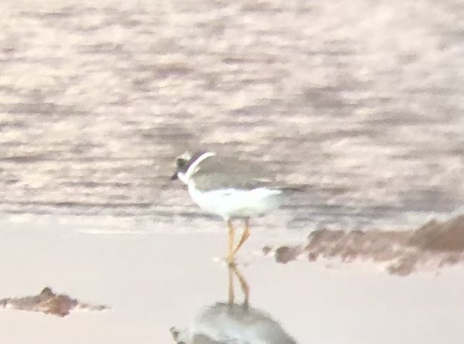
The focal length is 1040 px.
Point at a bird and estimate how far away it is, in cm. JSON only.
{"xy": [230, 190], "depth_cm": 125.2}
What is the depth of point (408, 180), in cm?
137.1
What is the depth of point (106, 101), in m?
1.384
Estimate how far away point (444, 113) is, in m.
1.355
